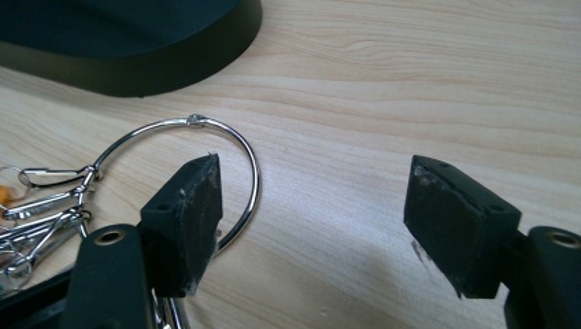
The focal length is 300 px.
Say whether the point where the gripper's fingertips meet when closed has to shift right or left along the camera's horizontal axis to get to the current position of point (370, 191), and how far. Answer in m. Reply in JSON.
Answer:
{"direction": "right", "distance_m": 0.029}

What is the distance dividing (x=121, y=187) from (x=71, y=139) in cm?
5.4

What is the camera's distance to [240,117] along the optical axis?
171 millimetres

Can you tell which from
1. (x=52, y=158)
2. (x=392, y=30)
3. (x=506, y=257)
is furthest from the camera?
(x=392, y=30)

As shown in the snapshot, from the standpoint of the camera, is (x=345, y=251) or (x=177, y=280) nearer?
(x=177, y=280)

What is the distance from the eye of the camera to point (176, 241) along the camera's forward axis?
0.224 feet

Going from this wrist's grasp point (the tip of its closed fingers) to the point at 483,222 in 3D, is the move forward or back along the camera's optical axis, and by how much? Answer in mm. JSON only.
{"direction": "back", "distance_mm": 46}

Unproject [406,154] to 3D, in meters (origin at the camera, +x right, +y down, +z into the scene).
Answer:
(0.058, -0.005, 0.148)

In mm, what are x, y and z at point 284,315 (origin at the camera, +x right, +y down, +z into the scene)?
(-2, 58, 114)

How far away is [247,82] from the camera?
186mm

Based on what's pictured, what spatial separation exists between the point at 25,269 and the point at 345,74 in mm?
187

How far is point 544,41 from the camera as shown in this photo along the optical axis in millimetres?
183

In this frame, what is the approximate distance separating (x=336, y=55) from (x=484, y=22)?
0.10 meters

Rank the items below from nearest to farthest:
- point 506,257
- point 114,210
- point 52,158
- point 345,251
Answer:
point 506,257 → point 345,251 → point 114,210 → point 52,158

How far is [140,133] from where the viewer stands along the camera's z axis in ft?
0.56

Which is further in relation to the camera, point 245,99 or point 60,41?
point 60,41

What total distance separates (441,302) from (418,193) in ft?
0.17

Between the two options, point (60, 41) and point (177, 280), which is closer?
point (177, 280)

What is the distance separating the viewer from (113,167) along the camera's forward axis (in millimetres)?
160

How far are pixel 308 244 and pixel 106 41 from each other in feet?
0.72

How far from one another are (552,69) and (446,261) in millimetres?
164

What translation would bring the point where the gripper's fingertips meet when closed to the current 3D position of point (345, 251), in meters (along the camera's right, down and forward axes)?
(0.015, 0.030, 0.013)

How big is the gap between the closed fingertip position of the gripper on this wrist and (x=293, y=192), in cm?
3.1

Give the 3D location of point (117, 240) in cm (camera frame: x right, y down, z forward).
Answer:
(-3.7, 1.6, 6.3)

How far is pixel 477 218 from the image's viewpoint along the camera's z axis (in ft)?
0.22

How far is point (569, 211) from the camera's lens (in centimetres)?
12.6

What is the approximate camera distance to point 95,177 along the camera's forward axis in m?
0.15
